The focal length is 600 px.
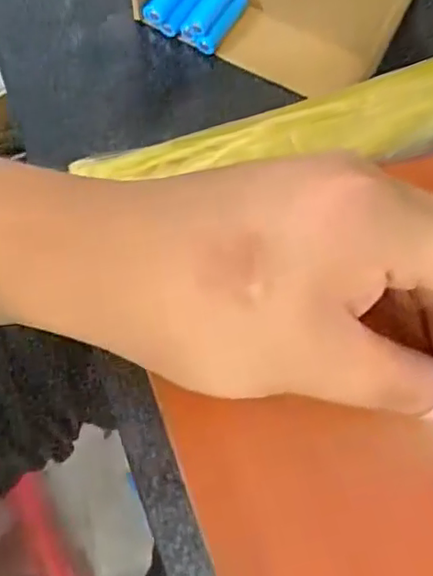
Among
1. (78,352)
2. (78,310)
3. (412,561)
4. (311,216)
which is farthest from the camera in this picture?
(78,352)

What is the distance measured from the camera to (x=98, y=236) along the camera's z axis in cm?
18.2

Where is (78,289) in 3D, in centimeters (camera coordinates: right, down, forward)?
(-4.2, 0.0, 18.2)

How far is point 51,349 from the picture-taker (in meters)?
0.47

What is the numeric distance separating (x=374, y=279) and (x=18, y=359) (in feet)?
1.17

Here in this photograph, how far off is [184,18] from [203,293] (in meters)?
0.28

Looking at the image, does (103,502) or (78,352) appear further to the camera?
(103,502)

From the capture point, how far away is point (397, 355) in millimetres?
182

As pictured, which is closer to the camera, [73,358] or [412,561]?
[412,561]

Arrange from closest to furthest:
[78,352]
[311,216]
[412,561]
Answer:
[311,216], [412,561], [78,352]

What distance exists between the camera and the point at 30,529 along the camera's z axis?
91.2 centimetres

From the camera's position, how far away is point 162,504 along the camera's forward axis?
31.2 centimetres

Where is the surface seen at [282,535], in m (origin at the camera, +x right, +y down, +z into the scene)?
(0.024, 0.089, 0.242)

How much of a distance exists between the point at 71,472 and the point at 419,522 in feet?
2.53

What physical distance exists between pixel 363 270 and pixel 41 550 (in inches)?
34.80

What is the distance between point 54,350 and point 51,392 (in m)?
0.03

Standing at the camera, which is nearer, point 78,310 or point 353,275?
point 353,275

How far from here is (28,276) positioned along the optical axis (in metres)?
0.18

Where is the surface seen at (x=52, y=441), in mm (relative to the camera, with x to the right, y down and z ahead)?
(-128, 116, 485)

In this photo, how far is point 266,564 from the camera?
240mm

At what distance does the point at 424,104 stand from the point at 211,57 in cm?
18.0

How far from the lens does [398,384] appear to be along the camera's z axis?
18.3 cm

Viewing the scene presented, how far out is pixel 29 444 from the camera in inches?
18.83
